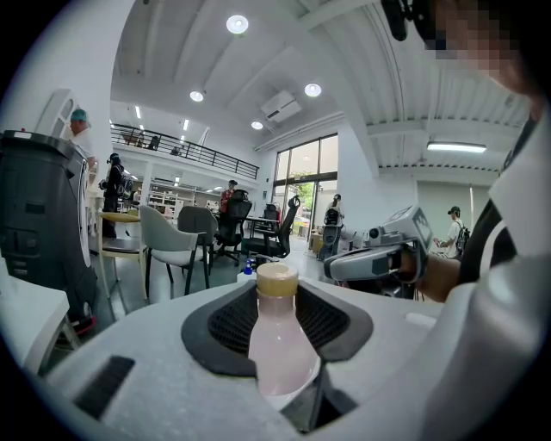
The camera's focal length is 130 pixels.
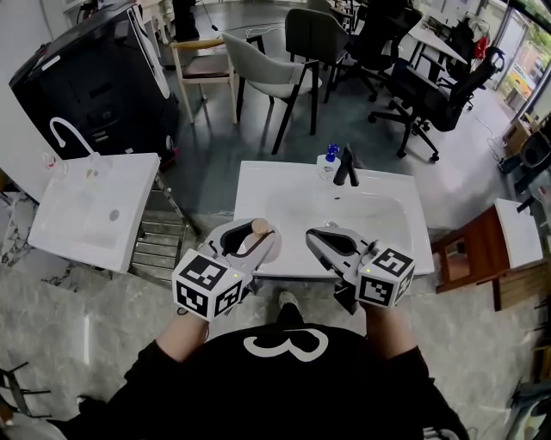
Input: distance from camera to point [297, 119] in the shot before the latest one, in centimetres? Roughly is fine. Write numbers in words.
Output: four hundred ninety-one centimetres
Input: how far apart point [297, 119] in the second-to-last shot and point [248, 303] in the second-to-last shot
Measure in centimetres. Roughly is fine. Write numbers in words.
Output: six hundred sixty-six centimetres
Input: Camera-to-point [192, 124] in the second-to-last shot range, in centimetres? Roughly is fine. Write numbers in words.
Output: four hundred sixty-five centimetres
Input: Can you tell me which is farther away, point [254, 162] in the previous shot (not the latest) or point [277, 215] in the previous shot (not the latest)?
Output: point [254, 162] in the previous shot (not the latest)
